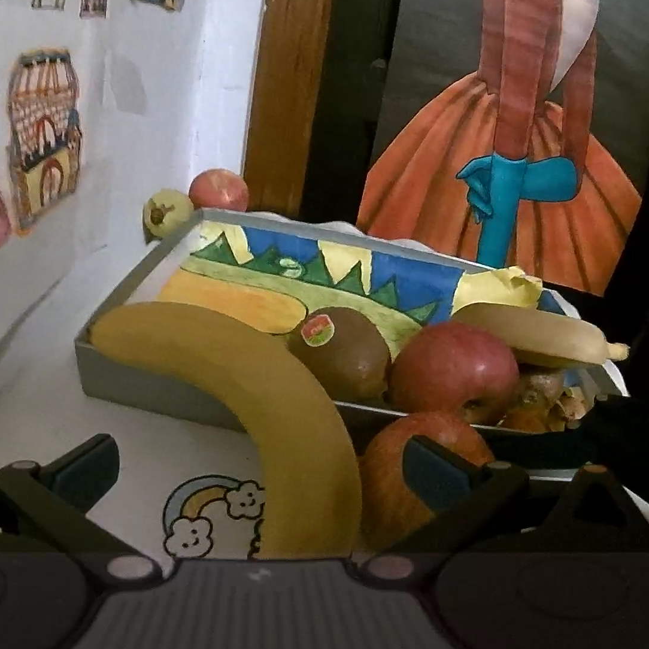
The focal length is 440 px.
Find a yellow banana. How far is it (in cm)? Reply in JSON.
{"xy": [257, 394], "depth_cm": 17.5}
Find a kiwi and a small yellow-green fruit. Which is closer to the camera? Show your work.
Kiwi: at (340, 352), depth ~ 23.2 cm
Small yellow-green fruit: at (166, 209), depth ~ 40.5 cm
Compare the depths: 23.2 < 40.5
Answer: kiwi
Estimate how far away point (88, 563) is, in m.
0.057
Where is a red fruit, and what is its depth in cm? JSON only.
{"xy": [218, 188], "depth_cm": 46.1}
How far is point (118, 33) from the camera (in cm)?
26.2
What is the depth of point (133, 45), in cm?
29.2
